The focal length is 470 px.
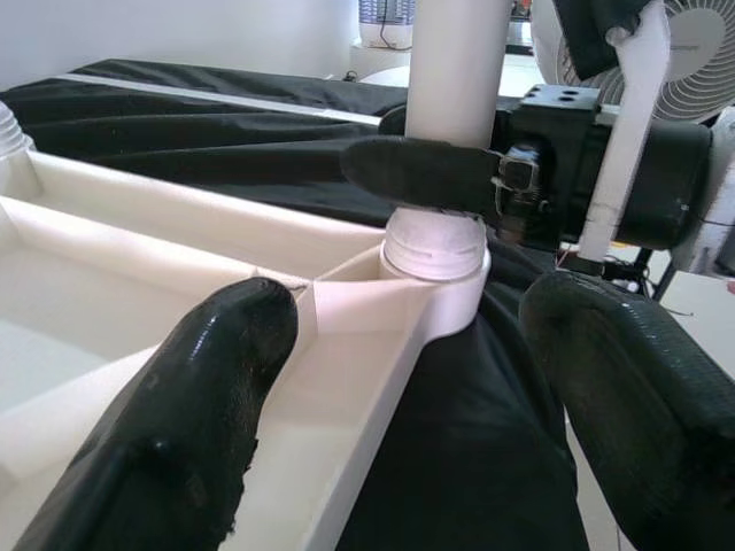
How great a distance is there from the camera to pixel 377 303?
189mm

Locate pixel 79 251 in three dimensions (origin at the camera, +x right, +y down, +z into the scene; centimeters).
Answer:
(-13.3, -1.1, 21.3)

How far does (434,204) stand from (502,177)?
0.095ft

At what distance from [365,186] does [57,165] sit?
189 mm

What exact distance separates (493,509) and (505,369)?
0.063 metres

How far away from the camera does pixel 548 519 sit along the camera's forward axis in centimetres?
15.1

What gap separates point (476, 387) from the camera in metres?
0.193

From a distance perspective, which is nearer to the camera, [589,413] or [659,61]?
[589,413]

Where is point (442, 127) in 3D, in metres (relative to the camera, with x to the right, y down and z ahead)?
(0.028, -0.055, 0.174)

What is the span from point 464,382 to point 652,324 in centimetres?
13.2

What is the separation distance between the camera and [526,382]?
0.635 ft

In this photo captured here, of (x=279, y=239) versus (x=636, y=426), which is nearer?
(x=636, y=426)

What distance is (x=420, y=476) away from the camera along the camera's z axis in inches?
6.35

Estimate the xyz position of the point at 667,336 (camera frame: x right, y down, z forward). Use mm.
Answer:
(43, 9, 66)

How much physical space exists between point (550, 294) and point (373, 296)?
10.7 cm

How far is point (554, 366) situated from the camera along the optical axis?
8.6 cm

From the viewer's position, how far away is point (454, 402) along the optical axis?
0.188m

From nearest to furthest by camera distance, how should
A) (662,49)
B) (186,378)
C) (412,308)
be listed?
(186,378) → (662,49) → (412,308)

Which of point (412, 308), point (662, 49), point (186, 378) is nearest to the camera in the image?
point (186, 378)

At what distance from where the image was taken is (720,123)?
143 millimetres

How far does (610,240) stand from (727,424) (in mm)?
112

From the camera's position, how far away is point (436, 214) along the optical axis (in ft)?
0.599

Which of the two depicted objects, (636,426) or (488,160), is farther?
(488,160)
